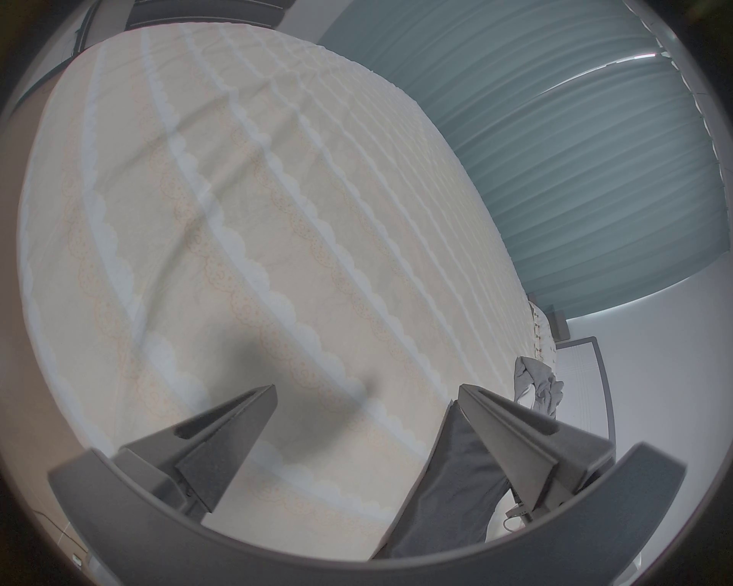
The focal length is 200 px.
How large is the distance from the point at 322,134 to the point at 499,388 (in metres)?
0.569

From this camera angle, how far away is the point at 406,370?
0.191 metres

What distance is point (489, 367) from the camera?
1.123 feet

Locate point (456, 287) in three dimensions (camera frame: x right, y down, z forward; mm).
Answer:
(155, -10, 322)

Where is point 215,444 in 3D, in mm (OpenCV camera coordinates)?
(-49, 49, 45)

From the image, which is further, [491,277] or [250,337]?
[491,277]

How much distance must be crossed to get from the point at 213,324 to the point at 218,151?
0.144m

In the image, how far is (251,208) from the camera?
0.134 meters

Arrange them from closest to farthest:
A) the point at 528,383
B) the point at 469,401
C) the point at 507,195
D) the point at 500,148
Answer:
1. the point at 469,401
2. the point at 528,383
3. the point at 500,148
4. the point at 507,195

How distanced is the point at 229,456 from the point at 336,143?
1.014 ft

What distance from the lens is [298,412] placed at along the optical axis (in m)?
0.116

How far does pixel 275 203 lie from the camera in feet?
0.488

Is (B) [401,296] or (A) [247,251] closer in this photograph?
(A) [247,251]

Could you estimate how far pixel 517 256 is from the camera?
4.205ft

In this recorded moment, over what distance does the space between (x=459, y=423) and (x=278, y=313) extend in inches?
9.65

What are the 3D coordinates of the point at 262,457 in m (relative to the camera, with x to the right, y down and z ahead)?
(-0.063, 0.101, 0.091)

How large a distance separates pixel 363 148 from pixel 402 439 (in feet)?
1.240

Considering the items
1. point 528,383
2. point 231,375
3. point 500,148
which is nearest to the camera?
point 231,375

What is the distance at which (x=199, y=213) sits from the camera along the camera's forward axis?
10.6cm

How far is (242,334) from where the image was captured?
110 mm

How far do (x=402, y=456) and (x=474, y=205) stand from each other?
86.3cm

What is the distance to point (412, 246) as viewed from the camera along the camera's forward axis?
0.263 meters

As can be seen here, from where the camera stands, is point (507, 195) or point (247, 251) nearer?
point (247, 251)
